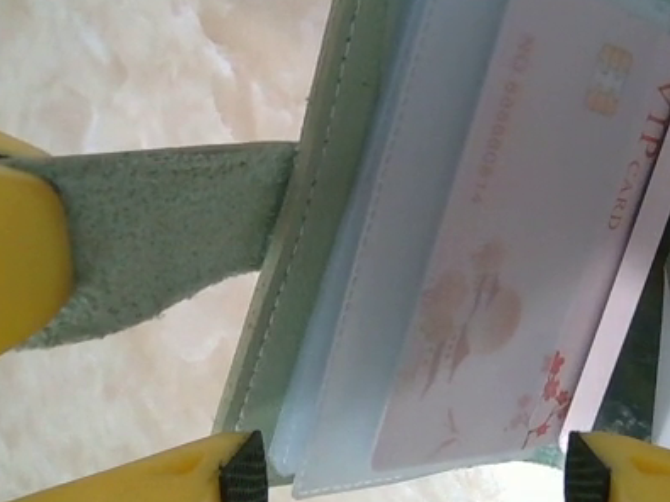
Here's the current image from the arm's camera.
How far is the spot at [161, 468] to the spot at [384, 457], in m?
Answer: 0.045 m
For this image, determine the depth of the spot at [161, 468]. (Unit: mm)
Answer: 83 mm
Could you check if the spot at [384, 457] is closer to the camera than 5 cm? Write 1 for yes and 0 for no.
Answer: 0
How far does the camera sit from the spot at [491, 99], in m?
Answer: 0.097 m
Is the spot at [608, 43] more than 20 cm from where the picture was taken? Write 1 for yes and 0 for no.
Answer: 0
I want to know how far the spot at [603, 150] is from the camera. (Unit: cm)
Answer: 11.5 cm
